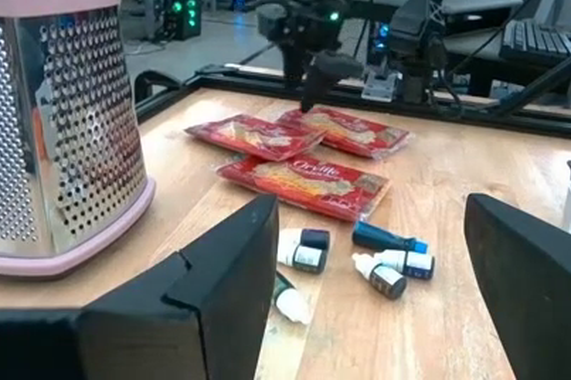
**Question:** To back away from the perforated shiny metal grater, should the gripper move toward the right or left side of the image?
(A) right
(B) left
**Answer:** (A) right

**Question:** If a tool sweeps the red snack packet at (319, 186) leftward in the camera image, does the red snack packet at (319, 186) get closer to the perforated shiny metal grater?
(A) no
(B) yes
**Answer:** (B) yes

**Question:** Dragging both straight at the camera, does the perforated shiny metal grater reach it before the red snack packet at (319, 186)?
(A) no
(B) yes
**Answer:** (B) yes

